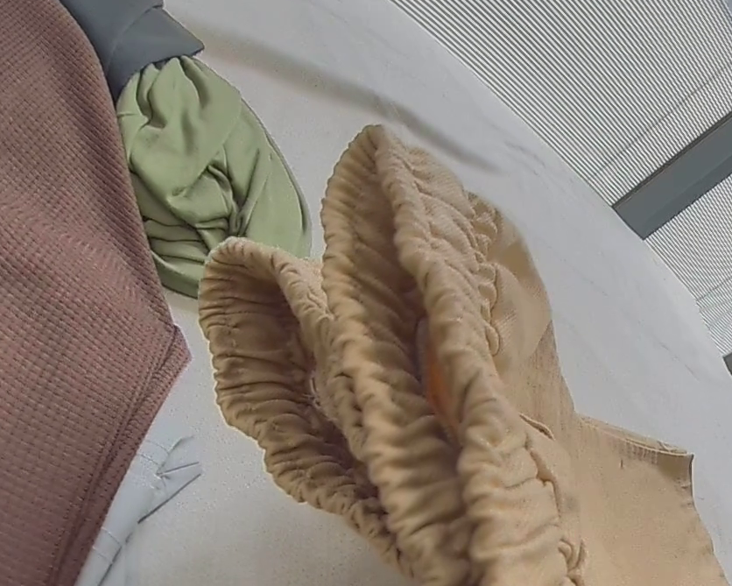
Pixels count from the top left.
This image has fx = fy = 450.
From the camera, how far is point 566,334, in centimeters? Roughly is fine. Roughly 41 cm from the viewpoint.
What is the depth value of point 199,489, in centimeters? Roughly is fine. Close to 15 cm.
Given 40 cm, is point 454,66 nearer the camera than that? no
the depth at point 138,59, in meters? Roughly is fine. 0.20 m, roughly.
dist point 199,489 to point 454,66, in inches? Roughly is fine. About 38 in apart.
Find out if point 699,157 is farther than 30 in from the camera yes
